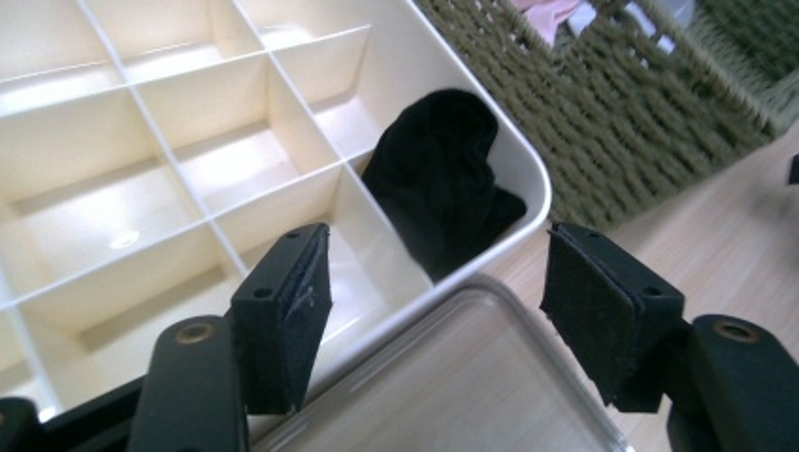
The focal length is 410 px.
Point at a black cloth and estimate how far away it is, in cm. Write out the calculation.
Position in the image: (428, 174)
Opposite edges: (388, 216), (488, 151)
Size in the image = sqrt((488 - 388)^2 + (216 - 151)^2) = 119 px
True size ≈ 5.0 cm
Depth = focal length * true size / size in the image = 410 * 5.0 / 119 = 17.2 cm
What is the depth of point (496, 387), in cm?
20.1
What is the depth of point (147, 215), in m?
0.181
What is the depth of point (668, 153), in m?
0.186
